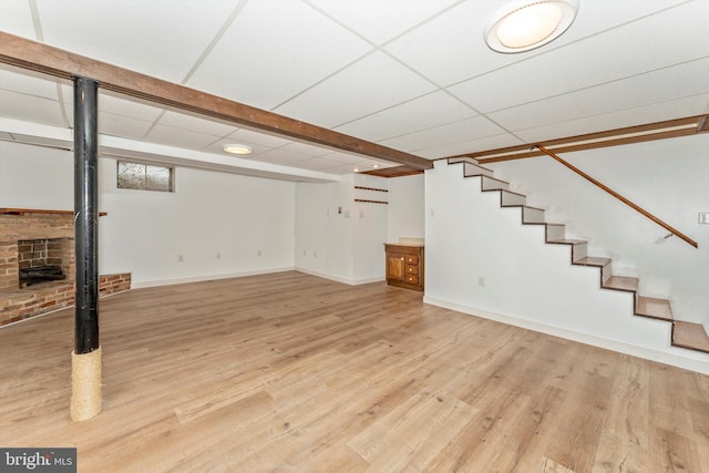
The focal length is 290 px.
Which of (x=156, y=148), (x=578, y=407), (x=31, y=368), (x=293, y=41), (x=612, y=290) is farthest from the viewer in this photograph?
(x=156, y=148)

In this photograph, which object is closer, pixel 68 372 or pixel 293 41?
pixel 293 41

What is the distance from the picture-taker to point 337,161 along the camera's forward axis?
4.75 metres

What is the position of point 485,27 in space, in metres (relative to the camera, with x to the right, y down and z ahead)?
(0.68, -1.08, 1.48)

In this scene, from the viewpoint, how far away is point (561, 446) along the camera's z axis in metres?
1.69

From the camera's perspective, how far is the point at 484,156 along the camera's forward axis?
4422 mm

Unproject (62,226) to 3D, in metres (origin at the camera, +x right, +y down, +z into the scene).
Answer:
(-4.37, -0.15, 4.28)

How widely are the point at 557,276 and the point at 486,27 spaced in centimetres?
304

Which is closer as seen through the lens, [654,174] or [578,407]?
[578,407]

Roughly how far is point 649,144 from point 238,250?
278 inches

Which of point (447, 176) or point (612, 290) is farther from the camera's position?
point (447, 176)

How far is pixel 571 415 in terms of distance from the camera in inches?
77.3

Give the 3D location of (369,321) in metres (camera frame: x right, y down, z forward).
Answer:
(0.20, 1.12, 3.75)

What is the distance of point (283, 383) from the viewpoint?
7.55 feet

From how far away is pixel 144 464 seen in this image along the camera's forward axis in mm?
1511

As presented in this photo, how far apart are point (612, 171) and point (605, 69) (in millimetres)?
2396

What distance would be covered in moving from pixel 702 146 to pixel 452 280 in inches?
120

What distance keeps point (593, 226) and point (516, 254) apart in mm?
1075

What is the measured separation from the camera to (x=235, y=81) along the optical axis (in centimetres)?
209

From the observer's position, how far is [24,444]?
5.37 ft

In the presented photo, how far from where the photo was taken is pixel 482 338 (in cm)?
328

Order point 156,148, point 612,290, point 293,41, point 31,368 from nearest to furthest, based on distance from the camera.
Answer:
point 293,41 < point 31,368 < point 612,290 < point 156,148

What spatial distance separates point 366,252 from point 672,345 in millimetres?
4541
